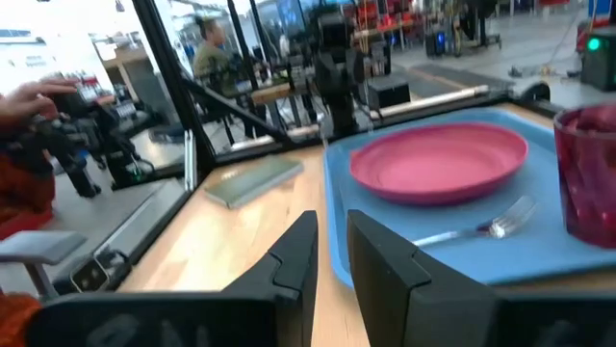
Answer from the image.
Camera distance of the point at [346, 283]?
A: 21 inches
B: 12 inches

B

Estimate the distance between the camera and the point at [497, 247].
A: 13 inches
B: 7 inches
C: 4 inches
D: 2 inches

A

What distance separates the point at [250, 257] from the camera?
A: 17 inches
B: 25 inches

A

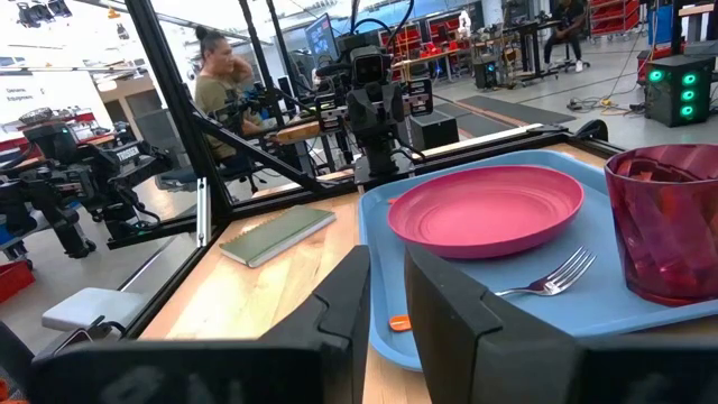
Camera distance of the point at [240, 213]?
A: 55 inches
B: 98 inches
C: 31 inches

C

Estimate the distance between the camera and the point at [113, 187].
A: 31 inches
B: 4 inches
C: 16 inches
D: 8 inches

A

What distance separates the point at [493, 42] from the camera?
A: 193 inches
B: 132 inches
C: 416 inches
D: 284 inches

A

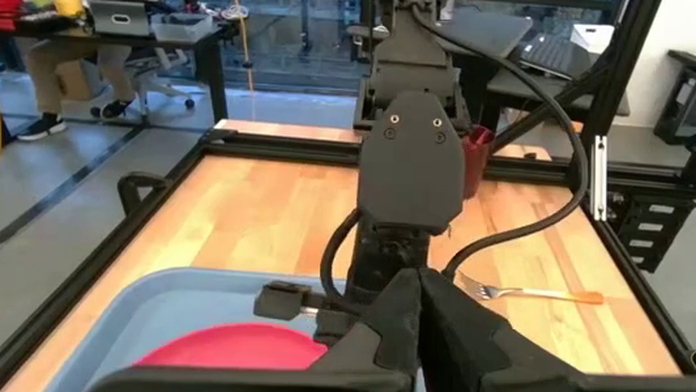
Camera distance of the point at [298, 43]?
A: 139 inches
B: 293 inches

A

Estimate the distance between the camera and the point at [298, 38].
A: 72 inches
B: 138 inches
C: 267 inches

B

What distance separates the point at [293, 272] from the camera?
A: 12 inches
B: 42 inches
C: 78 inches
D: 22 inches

D

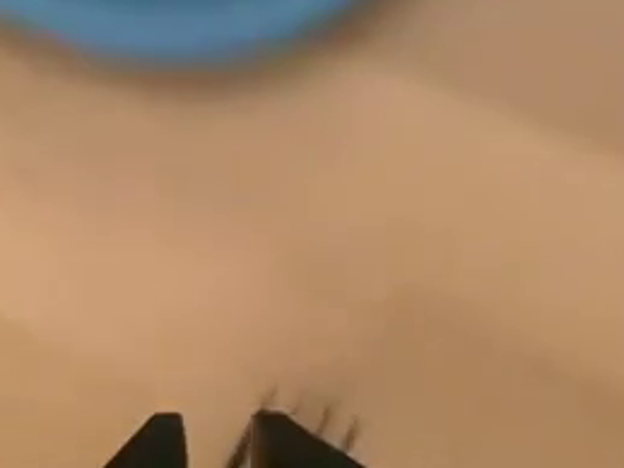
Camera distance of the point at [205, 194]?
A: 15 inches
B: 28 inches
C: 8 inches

C

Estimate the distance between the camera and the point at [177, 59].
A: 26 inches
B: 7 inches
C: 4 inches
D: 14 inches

B

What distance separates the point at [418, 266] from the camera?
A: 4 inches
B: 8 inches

B

